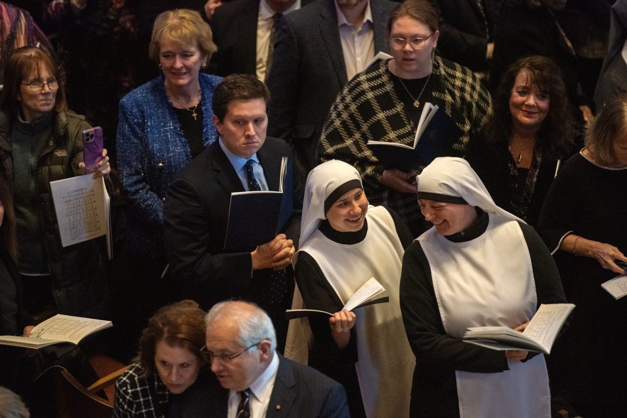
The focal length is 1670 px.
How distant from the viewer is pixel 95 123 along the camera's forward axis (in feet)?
38.0

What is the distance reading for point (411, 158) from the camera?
8812 millimetres

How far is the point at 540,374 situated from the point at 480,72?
15.1ft

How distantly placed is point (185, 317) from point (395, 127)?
2745mm

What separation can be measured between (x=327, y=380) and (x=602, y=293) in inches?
92.4

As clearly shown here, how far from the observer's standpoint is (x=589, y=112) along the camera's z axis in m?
10.5

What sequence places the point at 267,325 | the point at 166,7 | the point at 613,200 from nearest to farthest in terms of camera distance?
the point at 267,325
the point at 613,200
the point at 166,7

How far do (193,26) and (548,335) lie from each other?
4040 millimetres

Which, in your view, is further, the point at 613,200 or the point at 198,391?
the point at 613,200

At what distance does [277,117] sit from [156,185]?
1064mm

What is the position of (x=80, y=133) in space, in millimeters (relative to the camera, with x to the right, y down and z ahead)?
(-1380, -446, 9875)

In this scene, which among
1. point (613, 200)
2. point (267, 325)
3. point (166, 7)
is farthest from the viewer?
point (166, 7)

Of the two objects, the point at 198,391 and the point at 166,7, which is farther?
the point at 166,7

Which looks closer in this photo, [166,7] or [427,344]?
[427,344]

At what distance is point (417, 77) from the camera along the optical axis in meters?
9.55

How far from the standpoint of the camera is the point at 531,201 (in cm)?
939

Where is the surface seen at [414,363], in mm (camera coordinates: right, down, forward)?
(498, 758, 8187)

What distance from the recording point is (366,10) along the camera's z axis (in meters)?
10.6

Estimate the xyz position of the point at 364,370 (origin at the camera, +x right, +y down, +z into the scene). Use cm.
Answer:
(25, 78, 806)

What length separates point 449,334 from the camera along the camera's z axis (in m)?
7.25

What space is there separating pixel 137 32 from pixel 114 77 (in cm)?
35

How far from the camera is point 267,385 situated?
6973 millimetres

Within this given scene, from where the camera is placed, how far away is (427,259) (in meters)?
7.36
